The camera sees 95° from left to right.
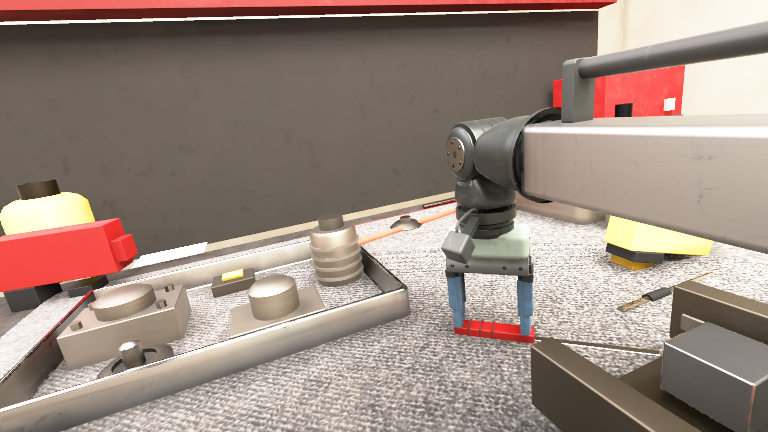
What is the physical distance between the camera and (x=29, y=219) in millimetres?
877

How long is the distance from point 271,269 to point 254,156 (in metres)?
0.60

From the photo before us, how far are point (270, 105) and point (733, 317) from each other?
1263 millimetres

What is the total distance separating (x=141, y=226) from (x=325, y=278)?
858 millimetres

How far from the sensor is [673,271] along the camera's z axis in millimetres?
567

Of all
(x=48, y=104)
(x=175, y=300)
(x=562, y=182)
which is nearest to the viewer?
(x=562, y=182)

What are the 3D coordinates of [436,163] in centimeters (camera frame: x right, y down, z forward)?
(22.7, -22.7, 153.0)

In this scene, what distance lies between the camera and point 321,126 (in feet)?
4.34

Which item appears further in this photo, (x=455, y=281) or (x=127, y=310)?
(x=127, y=310)

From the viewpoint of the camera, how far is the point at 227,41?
1.16 meters

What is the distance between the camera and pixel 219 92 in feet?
3.87

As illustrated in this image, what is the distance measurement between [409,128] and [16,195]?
1.29 meters

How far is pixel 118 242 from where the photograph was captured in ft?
2.57

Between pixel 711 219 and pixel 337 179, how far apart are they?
1.26m

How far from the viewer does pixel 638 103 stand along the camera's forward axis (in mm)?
1480

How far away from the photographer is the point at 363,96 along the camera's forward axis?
1358 millimetres

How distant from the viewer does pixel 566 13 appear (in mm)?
1627

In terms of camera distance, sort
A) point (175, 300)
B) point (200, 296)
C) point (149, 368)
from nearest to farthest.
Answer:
point (149, 368) < point (175, 300) < point (200, 296)

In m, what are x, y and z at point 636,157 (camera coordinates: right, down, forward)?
(0.151, -0.035, 0.211)

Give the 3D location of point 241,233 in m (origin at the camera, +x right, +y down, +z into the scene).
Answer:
(-0.519, 0.064, 1.291)

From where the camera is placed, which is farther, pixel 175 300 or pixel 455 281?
pixel 175 300

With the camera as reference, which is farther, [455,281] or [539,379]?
[455,281]

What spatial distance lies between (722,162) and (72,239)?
3.336 ft
